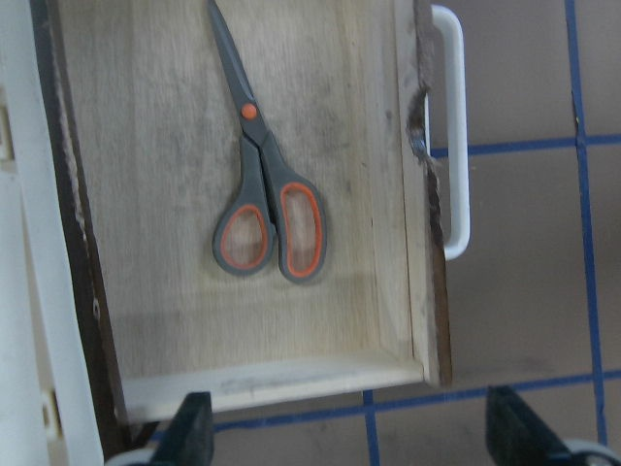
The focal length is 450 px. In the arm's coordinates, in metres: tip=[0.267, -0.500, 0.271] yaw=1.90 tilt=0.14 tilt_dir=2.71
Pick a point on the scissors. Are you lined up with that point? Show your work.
Scissors: at (277, 201)
Spot straight below the gripper: (310, 315)
Offset right in the picture ≈ -0.022 m
Offset up in the picture ≈ 0.080 m
Picture right, in the arm's axes = (cos(yaw), sin(yaw)) = (cos(1.90), sin(1.90)) = (-0.323, 0.946)
Picture up, in the arm's axes = (-sin(yaw), cos(yaw)) = (-0.946, -0.323)
Move = offset right × picture right + offset up × picture up = -0.022 × (-0.323, 0.946) + 0.080 × (-0.946, -0.323) = (-0.069, -0.047) m
Target = tip + move = (0.267, -0.500) + (-0.069, -0.047) = (0.198, -0.547) m
Length of the move = √((-0.069)² + (-0.047)²) = 0.083 m
Lined up (within 0.02 m)? 0.083 ≥ 0.02, so no
